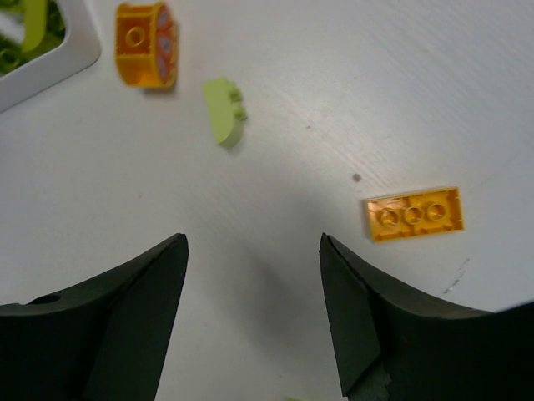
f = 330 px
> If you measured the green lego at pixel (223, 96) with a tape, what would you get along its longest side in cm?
I make the green lego at pixel (223, 96) about 5.1 cm.
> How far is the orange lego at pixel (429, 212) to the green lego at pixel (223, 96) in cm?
Somewhere around 17.2 cm.
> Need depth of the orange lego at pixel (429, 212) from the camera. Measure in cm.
Around 23.2 cm.
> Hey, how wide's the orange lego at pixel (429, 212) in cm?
Close to 3.1 cm.
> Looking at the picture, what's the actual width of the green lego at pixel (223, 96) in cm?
I'd estimate 2.7 cm.
